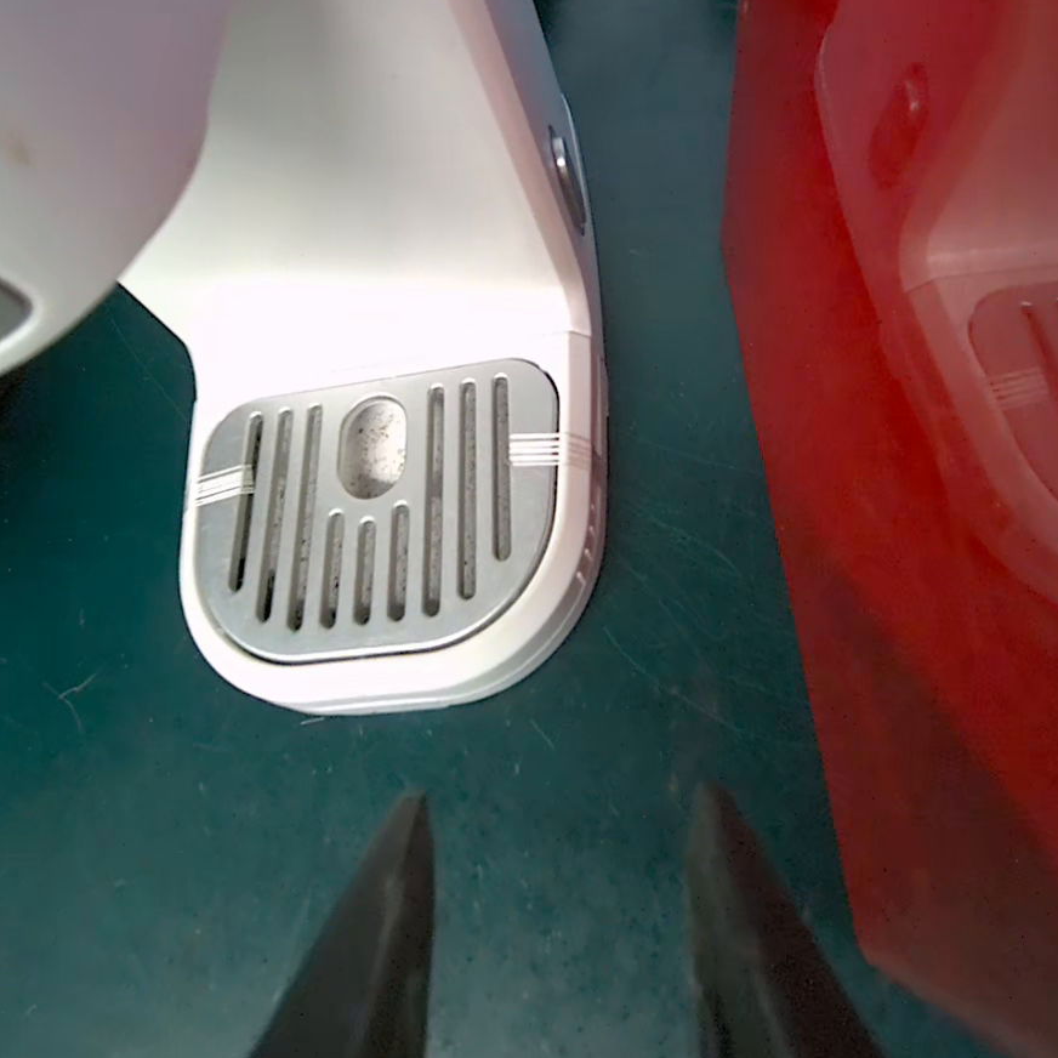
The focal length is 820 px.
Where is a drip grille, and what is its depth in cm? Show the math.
Position in the image: (387, 508)
Edge pixels: (185, 545), (560, 491)
Apparent size = √((560 − 185)² + (545 − 491)²) = 379 px
True size ≈ 10.5 cm
Distance = focal length × true size ÷ apparent size = 820 × 10.5 ÷ 379 = 22.7 cm
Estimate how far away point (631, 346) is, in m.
0.247
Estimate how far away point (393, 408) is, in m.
0.231
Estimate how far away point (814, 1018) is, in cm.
6.7
